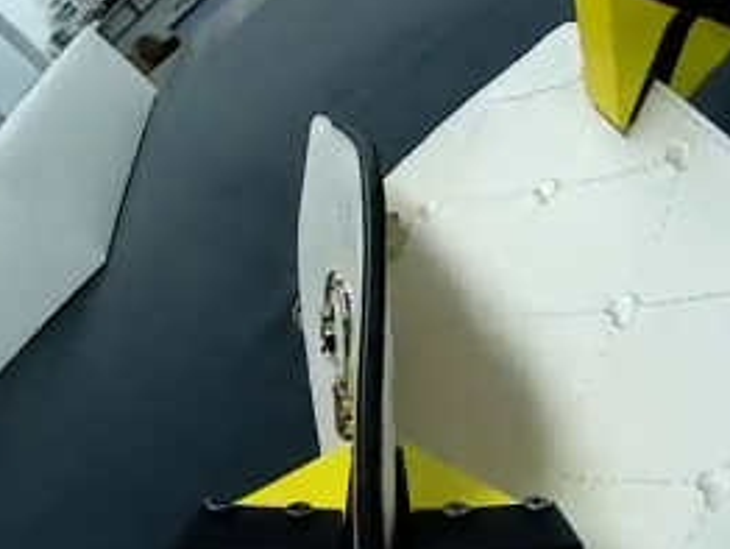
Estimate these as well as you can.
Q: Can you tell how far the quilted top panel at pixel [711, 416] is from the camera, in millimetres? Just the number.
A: 96
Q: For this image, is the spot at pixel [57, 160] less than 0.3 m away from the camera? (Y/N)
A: N
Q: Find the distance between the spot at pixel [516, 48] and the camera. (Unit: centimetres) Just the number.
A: 29.3
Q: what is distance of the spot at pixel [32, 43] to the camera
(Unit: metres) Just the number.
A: 4.532
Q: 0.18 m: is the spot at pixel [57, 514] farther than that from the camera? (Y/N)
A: Y
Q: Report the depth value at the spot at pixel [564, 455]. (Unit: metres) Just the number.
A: 0.118
